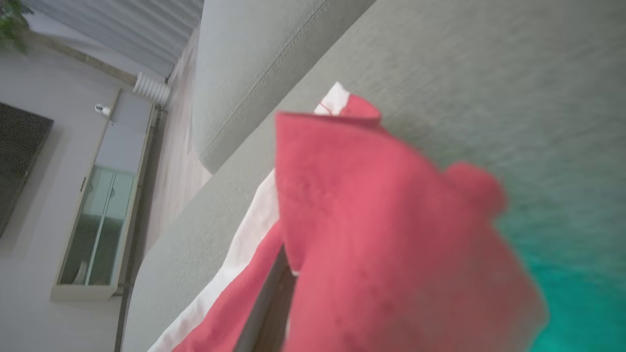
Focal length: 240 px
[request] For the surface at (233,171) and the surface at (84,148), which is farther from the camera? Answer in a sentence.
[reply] When the surface at (233,171) and the surface at (84,148) are compared by camera distance, the farther is the surface at (84,148).
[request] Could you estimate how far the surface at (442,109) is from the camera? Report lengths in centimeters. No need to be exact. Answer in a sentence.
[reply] The camera is separated from the surface at (442,109) by 10 centimeters.
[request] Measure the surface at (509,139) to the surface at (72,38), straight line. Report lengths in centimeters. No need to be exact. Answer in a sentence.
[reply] Taking depth into account, the surface at (509,139) and the surface at (72,38) are 433 centimeters apart.
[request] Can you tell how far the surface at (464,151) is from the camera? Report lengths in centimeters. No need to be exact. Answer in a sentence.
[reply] The camera is separated from the surface at (464,151) by 9 centimeters.
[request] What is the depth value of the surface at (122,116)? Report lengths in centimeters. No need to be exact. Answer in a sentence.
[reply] Seen from the camera, the surface at (122,116) lies at a depth of 231 centimeters.
